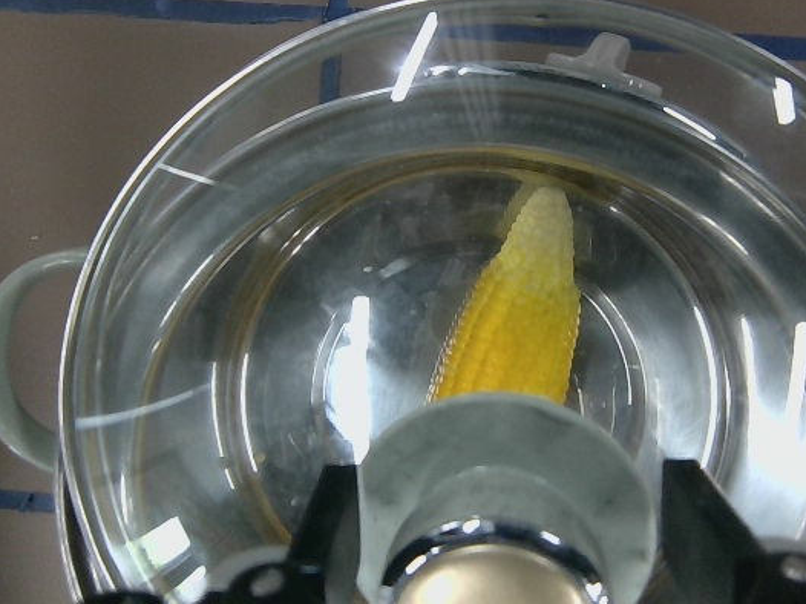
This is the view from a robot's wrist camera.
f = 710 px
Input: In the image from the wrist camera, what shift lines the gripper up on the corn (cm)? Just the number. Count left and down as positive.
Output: (-0.7, -2.5)
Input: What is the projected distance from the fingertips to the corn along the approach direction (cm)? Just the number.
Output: 8.1
